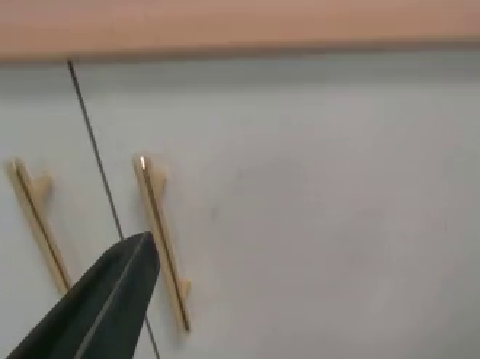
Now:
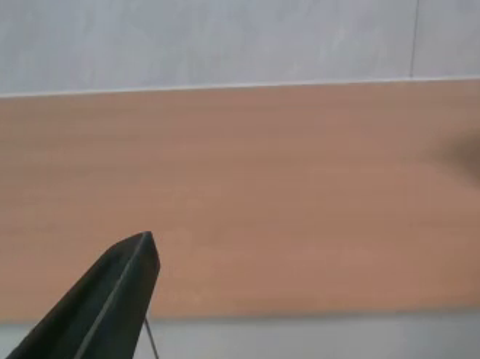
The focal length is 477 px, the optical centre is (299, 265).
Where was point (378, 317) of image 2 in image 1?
[408, 47]
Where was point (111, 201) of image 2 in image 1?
out of view
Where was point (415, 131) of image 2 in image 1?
out of view
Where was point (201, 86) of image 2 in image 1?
out of view
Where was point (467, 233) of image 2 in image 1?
out of view
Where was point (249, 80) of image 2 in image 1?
out of view
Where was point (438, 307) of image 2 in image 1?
out of view
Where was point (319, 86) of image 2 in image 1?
out of view
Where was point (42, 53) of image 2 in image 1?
out of view
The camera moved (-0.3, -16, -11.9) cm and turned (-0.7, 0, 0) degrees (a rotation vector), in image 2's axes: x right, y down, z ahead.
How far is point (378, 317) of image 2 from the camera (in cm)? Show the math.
Match in image 1: (408, 47)
Lens distortion: small
With the camera's turn undone = (408, 47) rotated by (0.7, 0, 0) degrees = (409, 40)
Shift in y = 40 - 317 = -277 px
Pixels from centre = 40 - 265 = -225 px
Depth = (focal length * move down - pixels from centre * move ahead) / shift = (477 * (-16) - (-225) * (-11.9)) / (-277) = (-7632 - 2677.5) / (-277) = -10309.5 / (-277) = 37.2 cm
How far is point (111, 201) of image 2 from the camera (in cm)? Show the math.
Match in image 1: out of view, so can't triangulate
Depth by eye: about 49.9 cm
